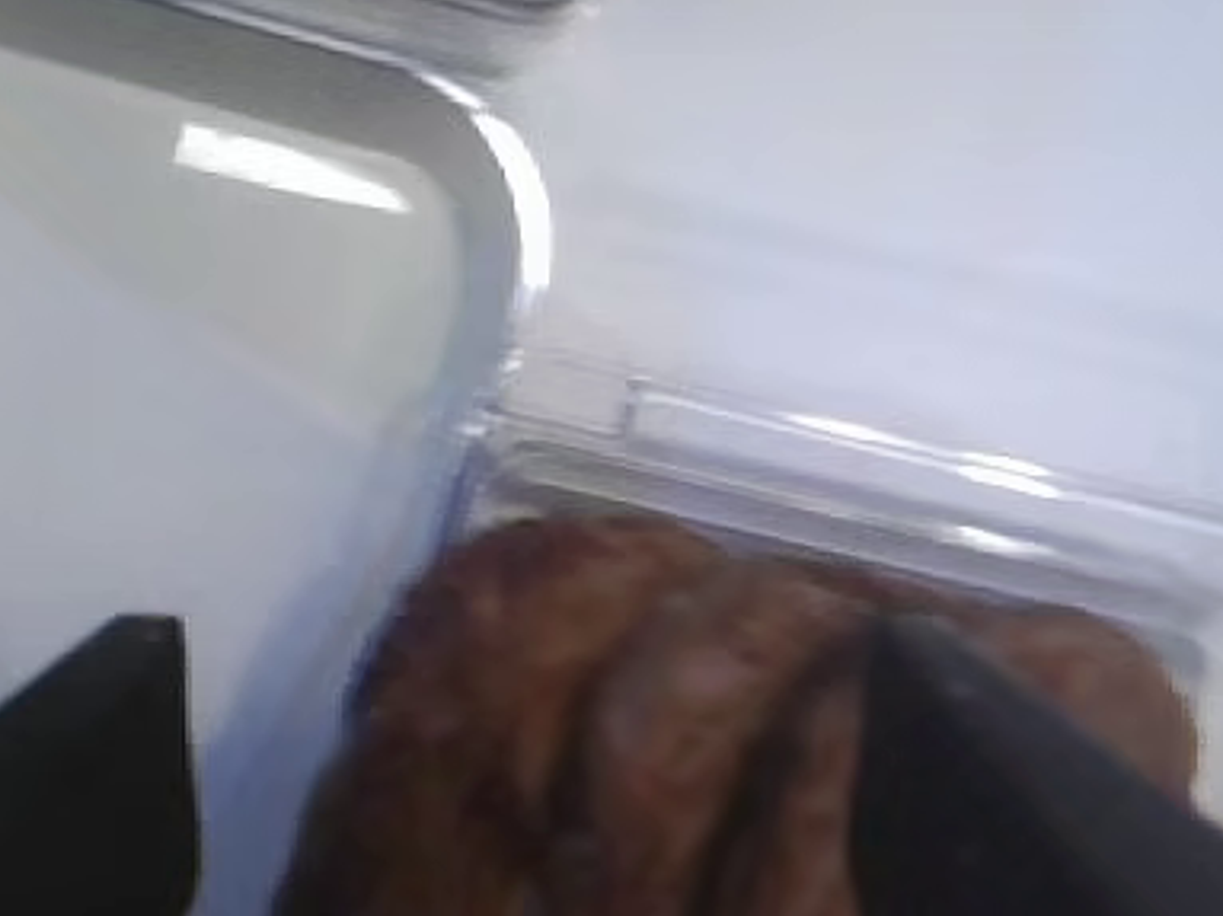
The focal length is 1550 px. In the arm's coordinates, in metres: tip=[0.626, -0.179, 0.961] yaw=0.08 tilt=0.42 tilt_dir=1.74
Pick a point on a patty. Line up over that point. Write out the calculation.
Patty: at (419, 847)
Going straight down, the gripper lands at: (544, 637)
Error right in the picture: about -0.015 m
Error up in the picture: about -0.025 m
Picture right, in the arm's axes = (cos(yaw), sin(yaw)) = (cos(0.08), sin(0.08)) = (0.997, 0.080)
Picture up, in the arm's axes = (-sin(yaw), cos(yaw)) = (-0.080, 0.997)
Move = error right * picture right + error up * picture up = -0.015 * (0.997, 0.080) + (-0.025) * (-0.080, 0.997) = (-0.013, -0.026) m
Goal = tip + move = (0.626, -0.179) + (-0.013, -0.026) = (0.613, -0.205) m
Length of the move = sqrt((-0.013)^2 + (-0.026)^2) = 0.029 m
Lined up already (within 0.02 m)? 0.029 >= 0.02, so no
